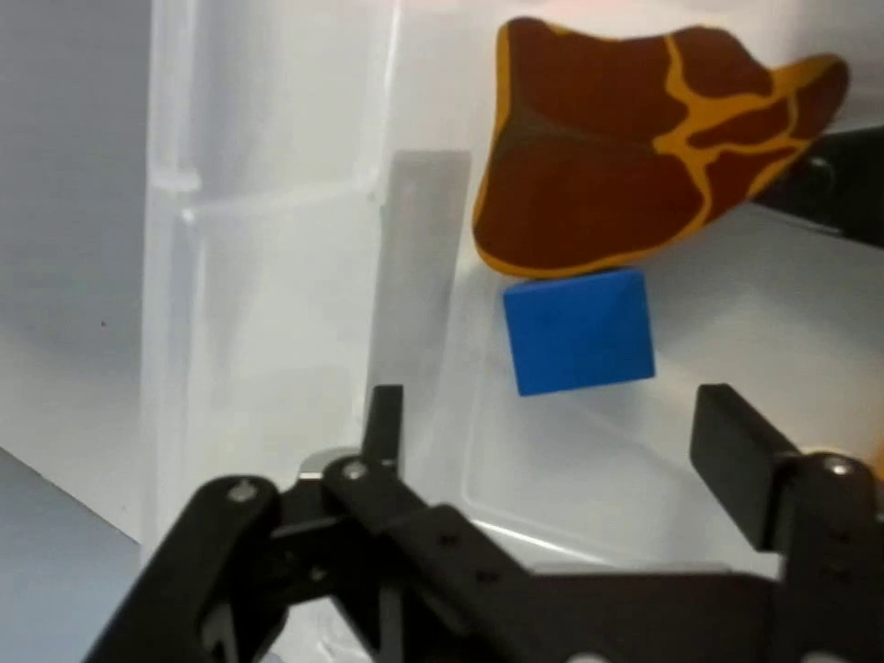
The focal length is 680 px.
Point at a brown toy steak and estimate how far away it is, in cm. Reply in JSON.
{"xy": [591, 162], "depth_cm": 17.2}
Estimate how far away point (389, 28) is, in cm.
20.4
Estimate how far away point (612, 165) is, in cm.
17.1
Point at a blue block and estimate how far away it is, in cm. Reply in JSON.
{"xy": [580, 334], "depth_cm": 18.0}
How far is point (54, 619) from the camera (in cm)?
29.3
